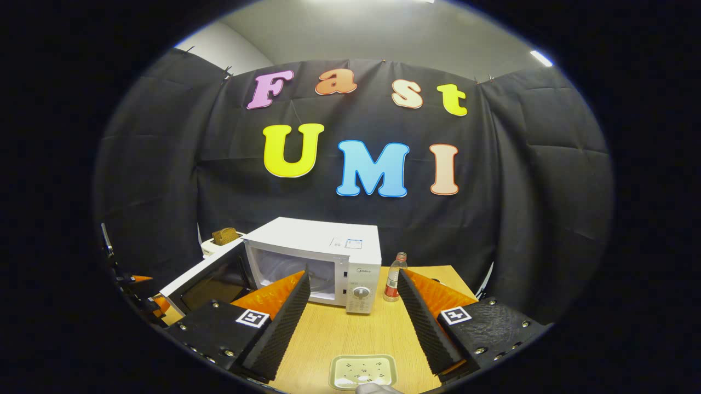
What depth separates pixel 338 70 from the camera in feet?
2.398

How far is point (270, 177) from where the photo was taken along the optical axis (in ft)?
2.657

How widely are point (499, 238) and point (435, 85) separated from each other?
3.386ft

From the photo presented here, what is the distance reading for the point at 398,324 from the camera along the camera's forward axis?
0.382 m

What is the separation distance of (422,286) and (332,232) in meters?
0.456

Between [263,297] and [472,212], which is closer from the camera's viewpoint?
[263,297]

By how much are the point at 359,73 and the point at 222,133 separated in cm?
88.2

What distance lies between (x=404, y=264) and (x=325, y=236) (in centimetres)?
26.1

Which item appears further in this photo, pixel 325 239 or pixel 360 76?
pixel 360 76

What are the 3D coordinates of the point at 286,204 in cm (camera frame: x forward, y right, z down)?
(82.8, -32.1, 2.3)

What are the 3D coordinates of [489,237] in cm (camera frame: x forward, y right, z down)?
(77.4, 81.1, 24.2)

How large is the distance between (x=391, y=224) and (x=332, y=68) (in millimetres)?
1043

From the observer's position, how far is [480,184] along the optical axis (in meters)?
0.768

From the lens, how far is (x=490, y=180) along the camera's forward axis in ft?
2.446

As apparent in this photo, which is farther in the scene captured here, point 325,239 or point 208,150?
point 208,150

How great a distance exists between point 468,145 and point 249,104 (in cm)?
126.9

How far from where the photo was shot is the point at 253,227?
845 mm

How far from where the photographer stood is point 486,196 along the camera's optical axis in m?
0.768

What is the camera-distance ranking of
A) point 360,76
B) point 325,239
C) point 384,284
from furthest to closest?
point 360,76 → point 384,284 → point 325,239

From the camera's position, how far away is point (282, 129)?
0.770 m

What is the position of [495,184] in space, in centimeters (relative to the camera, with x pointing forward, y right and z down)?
(72.6, 80.0, -10.5)

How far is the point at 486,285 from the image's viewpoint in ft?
2.395

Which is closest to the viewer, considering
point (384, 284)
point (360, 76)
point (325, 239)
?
point (325, 239)
